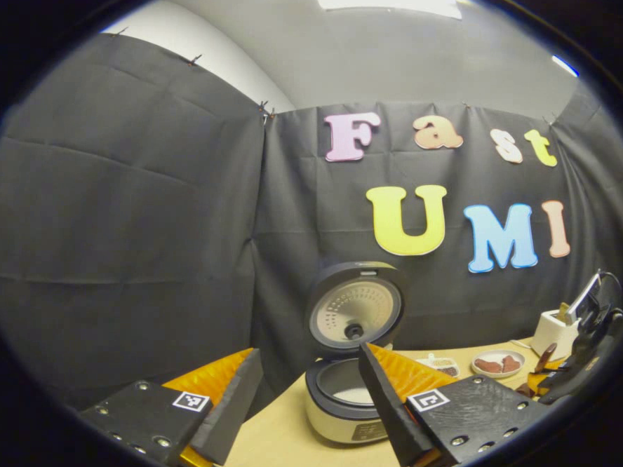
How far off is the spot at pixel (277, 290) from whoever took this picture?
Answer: 99.6 cm
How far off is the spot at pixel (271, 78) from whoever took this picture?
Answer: 232.3 cm
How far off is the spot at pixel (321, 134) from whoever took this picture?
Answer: 112.4 cm
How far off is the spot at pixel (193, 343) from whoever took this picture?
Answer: 65.8 cm
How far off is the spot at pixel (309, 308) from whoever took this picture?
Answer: 44.7 cm
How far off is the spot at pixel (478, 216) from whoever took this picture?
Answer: 76.9 cm
